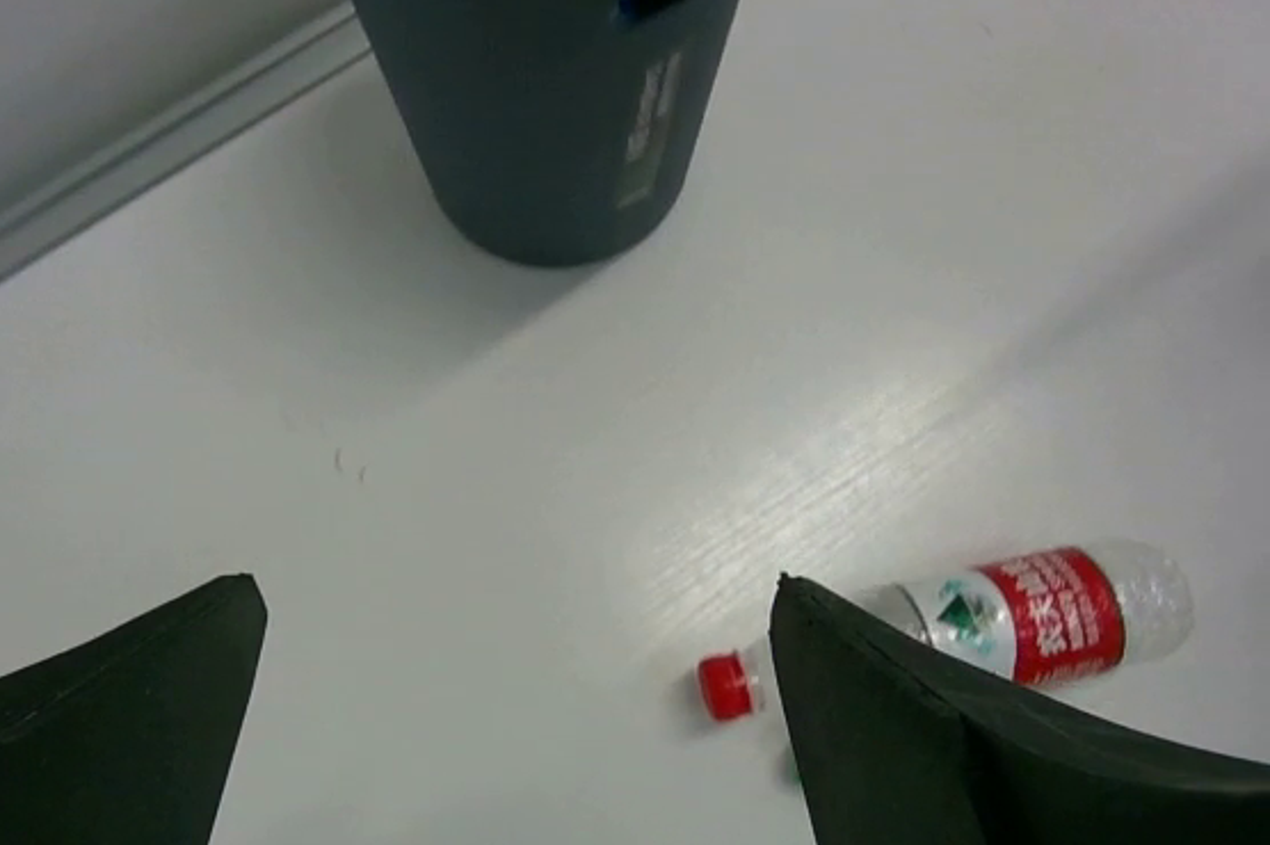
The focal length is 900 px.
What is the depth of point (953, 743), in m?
0.083
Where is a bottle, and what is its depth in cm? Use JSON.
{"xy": [1054, 615], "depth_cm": 40.4}
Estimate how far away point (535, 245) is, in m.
0.495
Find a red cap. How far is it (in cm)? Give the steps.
Location: (718, 672)
Opposite edges: (716, 657), (732, 719)
Apparent span = sqrt((732 - 716)^2 + (719 - 657)^2) = 64 px
Real span: about 3.0 cm
Depth = focal length * real span / apparent span = 900 * 3.0 / 64 = 42.2 cm
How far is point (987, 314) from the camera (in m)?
0.503
